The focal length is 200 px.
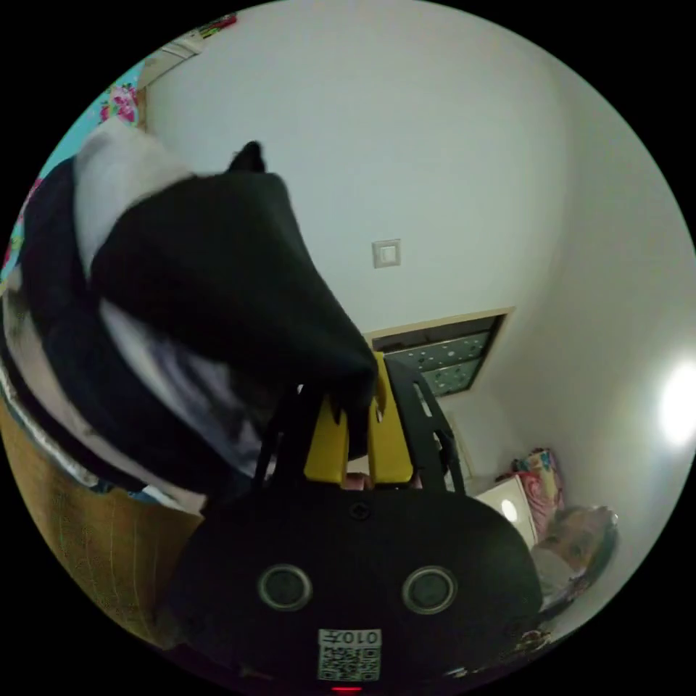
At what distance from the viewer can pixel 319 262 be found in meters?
1.527
